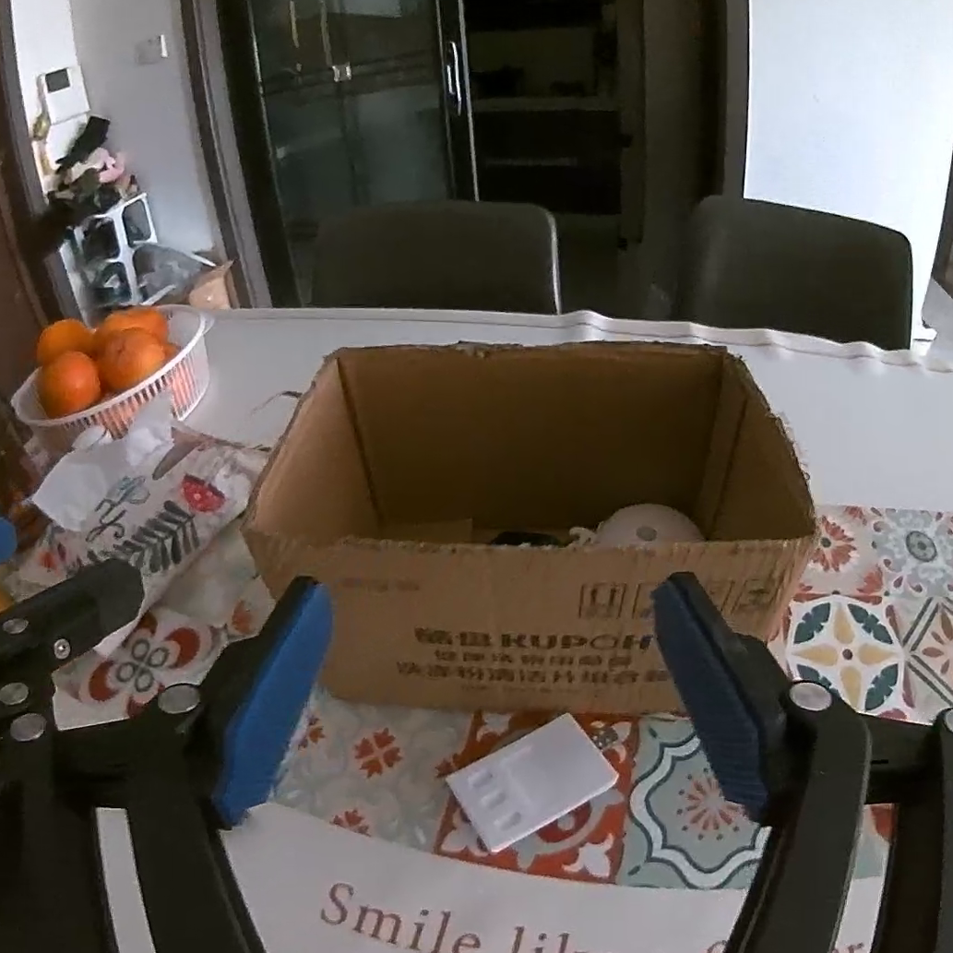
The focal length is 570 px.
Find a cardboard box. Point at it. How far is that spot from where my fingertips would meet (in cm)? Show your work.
Where the fingertips would meet: at (495, 591), depth ≈ 12.9 cm
Cardboard box: at (408, 455), depth ≈ 36.2 cm
Forward = object depth - fingertip depth = 36.2 - 12.9 = 23.3 cm
Right of the fingertips ≈ -5.4 cm
Down from the fingertips ≈ -2.4 cm
Straight-line distance = √(forward² + right² + down²) = √(23.3² + (-5.4)² + (-2.4)²) = 24.0 cm
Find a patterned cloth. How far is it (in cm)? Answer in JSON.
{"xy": [925, 630], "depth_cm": 29.0}
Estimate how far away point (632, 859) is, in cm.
21.8
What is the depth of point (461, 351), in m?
0.31
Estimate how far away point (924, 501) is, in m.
0.38
